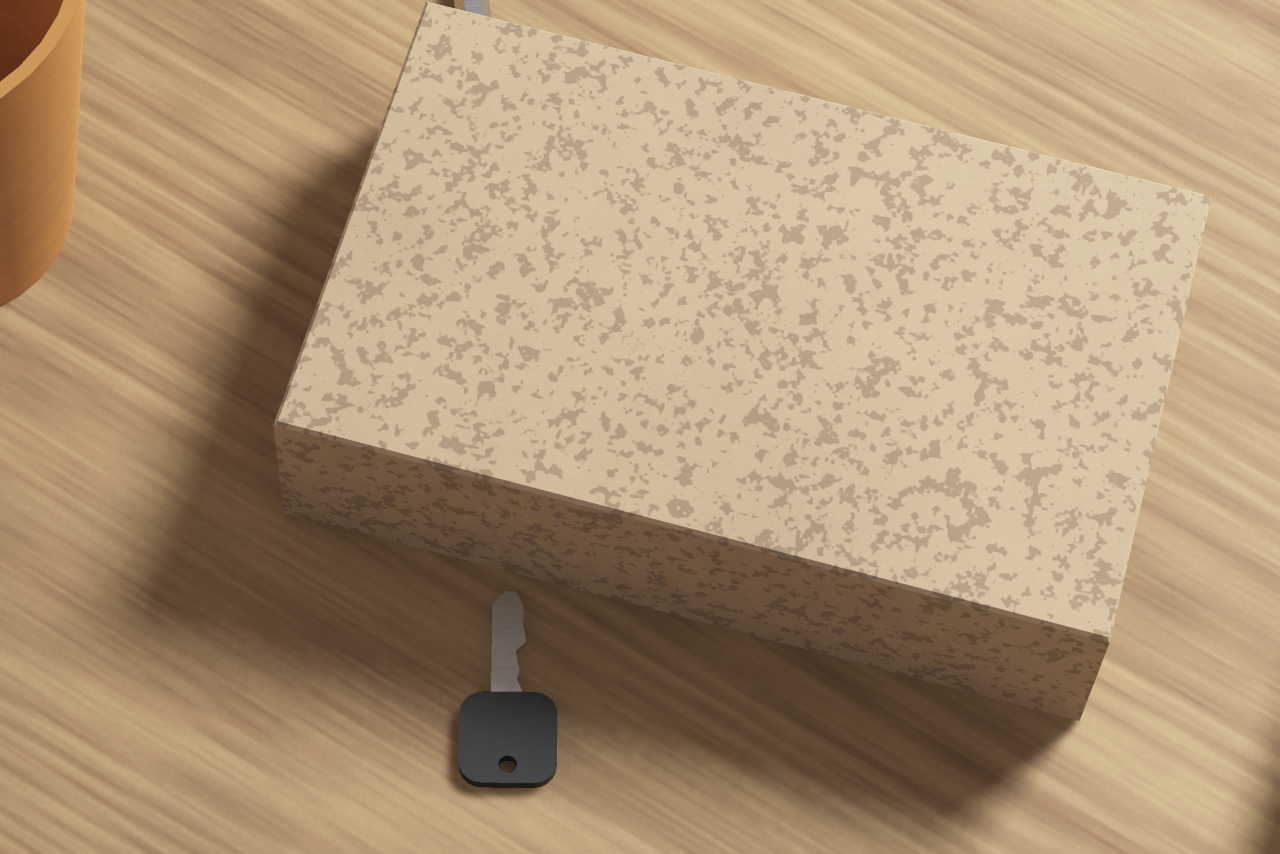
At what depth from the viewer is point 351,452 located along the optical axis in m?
0.747

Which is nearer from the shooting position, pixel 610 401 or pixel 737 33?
pixel 610 401

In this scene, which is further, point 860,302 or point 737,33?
point 737,33

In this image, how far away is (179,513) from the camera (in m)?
0.782

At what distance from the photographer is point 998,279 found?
0.767 m

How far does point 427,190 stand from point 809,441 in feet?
0.332

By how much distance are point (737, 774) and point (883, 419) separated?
8.2 centimetres

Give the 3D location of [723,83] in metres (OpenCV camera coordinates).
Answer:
(0.018, -0.076, 0.787)

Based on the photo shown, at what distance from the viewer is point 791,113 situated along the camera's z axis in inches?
30.87

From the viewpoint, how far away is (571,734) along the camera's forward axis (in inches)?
30.00

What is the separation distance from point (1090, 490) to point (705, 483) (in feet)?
0.265

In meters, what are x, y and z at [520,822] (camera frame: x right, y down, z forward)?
(-0.025, 0.084, 0.752)

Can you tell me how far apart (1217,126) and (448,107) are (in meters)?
0.187

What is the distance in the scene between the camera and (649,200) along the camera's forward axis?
77.3 cm

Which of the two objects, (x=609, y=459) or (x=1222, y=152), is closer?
(x=609, y=459)

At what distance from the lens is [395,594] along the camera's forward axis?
0.775 m

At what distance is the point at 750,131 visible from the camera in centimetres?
78.2
